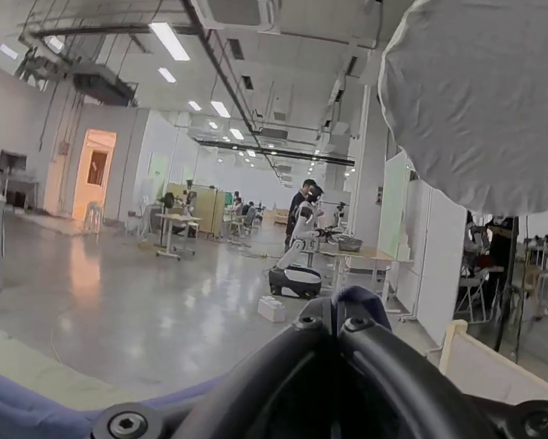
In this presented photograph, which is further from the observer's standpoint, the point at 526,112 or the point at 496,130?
the point at 496,130

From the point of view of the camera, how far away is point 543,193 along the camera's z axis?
65.8 cm

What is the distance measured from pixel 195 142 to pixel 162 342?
547.5cm

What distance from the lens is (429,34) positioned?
639 millimetres

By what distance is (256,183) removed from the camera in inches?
269.92

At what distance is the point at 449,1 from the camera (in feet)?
1.77

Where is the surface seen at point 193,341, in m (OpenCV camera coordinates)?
(-0.756, 1.104, 2.558)

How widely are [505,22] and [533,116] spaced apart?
278 mm

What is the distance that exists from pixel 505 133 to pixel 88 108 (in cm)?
839.7

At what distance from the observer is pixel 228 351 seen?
246.3 cm

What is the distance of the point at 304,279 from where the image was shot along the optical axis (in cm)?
398.0

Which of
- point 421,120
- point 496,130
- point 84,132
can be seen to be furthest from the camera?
point 84,132

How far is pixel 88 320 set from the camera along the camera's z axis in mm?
2453

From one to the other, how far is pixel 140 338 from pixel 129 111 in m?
5.97

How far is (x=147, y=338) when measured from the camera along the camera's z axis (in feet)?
8.00

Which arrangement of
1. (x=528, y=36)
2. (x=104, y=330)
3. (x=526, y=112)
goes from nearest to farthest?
(x=528, y=36)
(x=526, y=112)
(x=104, y=330)

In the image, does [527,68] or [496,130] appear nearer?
[527,68]

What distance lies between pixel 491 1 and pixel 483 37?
0.10 metres

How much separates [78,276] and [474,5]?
448.6 cm

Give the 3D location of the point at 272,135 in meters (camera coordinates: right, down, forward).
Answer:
(-0.061, -1.904, 6.642)

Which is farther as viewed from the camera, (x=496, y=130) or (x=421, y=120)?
(x=421, y=120)

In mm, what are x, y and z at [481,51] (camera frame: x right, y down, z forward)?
(541, -439, 567)

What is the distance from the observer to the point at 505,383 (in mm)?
571
